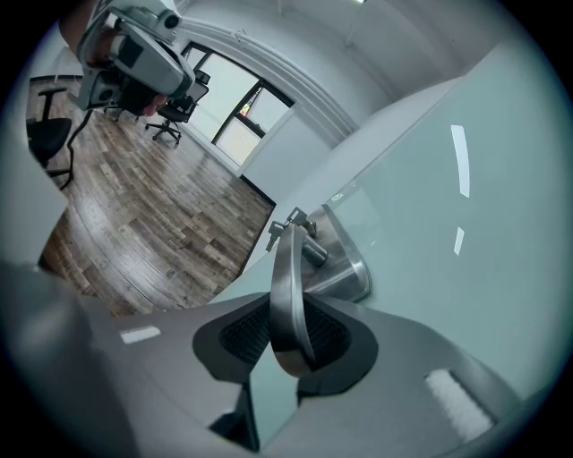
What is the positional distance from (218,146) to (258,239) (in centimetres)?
211.5

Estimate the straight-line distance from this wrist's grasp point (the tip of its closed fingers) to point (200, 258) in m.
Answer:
1.17

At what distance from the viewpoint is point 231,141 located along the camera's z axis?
2.22 m

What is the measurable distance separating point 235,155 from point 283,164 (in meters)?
0.99

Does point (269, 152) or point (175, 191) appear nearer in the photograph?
point (175, 191)

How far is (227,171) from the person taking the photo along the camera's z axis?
221.3 cm

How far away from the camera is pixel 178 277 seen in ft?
2.56

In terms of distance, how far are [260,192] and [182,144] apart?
1629mm

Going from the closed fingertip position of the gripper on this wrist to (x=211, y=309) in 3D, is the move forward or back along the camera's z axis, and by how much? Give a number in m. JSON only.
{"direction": "back", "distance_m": 0.041}

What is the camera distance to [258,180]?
231.5cm

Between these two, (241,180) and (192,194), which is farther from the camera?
(241,180)

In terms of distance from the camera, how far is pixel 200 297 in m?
0.81

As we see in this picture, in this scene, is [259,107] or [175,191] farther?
[259,107]

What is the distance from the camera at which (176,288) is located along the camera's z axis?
728mm

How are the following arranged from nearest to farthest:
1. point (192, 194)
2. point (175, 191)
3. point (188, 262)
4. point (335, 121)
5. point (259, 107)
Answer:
point (188, 262), point (175, 191), point (192, 194), point (335, 121), point (259, 107)

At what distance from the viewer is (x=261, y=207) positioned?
7.375 feet

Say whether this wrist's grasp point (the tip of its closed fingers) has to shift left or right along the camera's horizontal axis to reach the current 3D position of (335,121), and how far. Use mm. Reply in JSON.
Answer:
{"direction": "right", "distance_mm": 739}

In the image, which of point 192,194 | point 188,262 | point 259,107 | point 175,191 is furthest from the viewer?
point 259,107

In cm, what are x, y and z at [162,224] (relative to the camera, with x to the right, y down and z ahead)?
(-105.3, -1.6, 89.5)

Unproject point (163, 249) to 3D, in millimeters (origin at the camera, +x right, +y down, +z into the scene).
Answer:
(-947, 170, 807)

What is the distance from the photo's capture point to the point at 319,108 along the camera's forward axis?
166.5cm

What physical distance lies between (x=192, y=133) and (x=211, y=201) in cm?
181.5

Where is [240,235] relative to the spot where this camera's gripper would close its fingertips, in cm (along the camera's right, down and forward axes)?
(-54.1, 4.9, 140.3)

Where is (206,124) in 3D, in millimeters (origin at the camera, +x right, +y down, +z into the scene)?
(-1608, -2023, 2049)

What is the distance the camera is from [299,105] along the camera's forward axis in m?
1.72

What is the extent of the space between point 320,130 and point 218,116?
6.311ft

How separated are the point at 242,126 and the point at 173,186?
1738 mm
